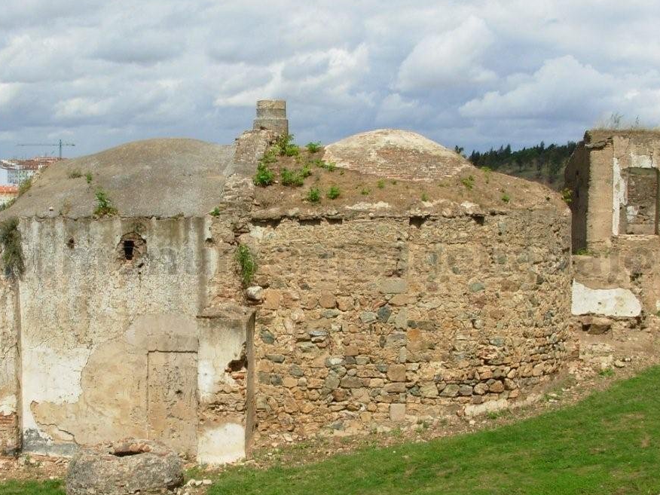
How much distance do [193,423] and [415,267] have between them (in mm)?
3719

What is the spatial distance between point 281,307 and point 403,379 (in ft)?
6.37

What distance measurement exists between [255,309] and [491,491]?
4199 mm

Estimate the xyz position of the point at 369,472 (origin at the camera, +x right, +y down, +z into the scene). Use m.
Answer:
(0.48, 2.75, 11.14)

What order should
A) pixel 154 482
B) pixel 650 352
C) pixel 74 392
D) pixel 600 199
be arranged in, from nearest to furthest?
pixel 154 482 → pixel 74 392 → pixel 650 352 → pixel 600 199

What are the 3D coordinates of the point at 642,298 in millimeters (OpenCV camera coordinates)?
(5931, 977, 17568)

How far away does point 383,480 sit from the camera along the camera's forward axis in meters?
10.8

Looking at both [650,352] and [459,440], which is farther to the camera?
[650,352]

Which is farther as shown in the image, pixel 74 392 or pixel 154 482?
pixel 74 392

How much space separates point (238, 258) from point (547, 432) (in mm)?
4708

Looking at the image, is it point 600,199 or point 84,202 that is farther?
point 600,199

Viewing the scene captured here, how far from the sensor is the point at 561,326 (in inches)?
549

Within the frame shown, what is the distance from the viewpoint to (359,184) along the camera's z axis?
12901mm

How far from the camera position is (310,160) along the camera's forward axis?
13752mm

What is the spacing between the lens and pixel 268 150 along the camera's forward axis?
45.6 ft

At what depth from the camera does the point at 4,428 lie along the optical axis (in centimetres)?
1274

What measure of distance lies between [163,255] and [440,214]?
3.84 meters

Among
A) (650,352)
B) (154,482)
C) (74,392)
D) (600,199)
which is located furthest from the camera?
(600,199)

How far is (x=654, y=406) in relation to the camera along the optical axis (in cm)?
1266

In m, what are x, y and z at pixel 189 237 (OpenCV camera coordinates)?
(-1.94, -0.14, 12.49)

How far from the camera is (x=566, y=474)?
10.2m

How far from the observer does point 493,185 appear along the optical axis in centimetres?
1349

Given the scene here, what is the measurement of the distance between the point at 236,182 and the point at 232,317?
212 centimetres
